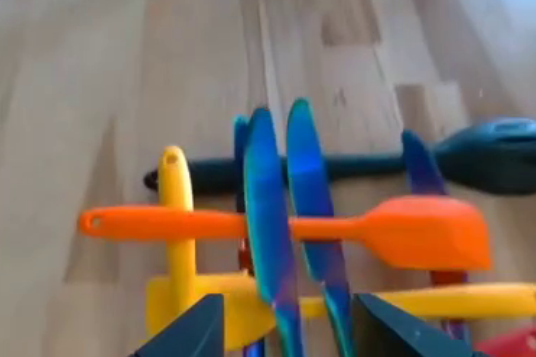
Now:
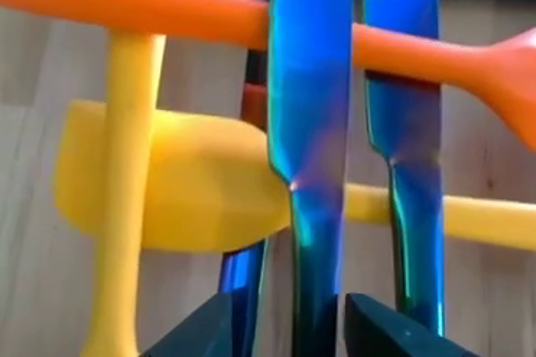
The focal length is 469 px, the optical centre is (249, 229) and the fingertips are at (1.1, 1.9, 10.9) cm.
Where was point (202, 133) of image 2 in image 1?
[222, 283]
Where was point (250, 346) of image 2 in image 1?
out of view
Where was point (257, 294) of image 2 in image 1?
out of view
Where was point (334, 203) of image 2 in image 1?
[294, 311]
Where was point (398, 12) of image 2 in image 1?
[311, 206]
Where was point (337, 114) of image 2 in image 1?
[289, 262]
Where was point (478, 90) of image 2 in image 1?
[359, 239]
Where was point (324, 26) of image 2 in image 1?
[274, 217]
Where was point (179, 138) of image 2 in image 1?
[210, 287]
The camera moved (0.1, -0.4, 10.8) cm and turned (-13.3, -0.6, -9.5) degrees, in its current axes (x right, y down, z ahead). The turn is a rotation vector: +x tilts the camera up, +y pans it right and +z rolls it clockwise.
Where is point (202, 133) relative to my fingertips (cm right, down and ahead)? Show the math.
In image 1: (222, 283)
Lens distortion: small
With the camera's turn undone = (222, 283) rotated by (13.3, 0.6, 9.5) degrees = (227, 169)
Parallax in y = 169 - 133 = 36 px
Pixels from centre = 169 - 229 = -60 px
Depth = (focal length · move down - pixels from centre · move ahead) / parallax = (469 · (-0.4) - (-60) · 10.8) / 36 = (-187.6 - (-648)) / 36 = 460.4 / 36 = 12.8 cm
Right of the camera = (x - centre x) · depth / focal length = (202 - 249) · 12.8 / 469 = -1.3 cm
Down from the camera = (y - centre y) · depth / focal length = (133 - 229) · 12.8 / 469 = -2.6 cm
Offset = (right, down, depth) - fingertips = (-1.3, -2.6, 12.8) - (1.1, 1.9, 10.9) = (-2.4, -4.5, 1.9) cm
Would closing now pinch that exact spot? no
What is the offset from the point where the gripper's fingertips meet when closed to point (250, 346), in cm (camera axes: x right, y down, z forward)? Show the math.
In image 1: out of view, so can't triangulate
Estimated depth ≈ 12.3 cm
Right of the camera = (x - centre x) · depth / focal length = (250 - 249) · 12.3 / 469 = 0.0 cm
Down from the camera = (y - centre y) · depth / focal length = (346 - 229) · 12.3 / 469 = 3.1 cm
Offset = (right, down, depth) - fingertips = (0.0, 3.1, 12.3) - (1.1, 1.9, 10.9) = (-1.1, 1.2, 1.4) cm
Would closing now pinch that exact spot? maybe
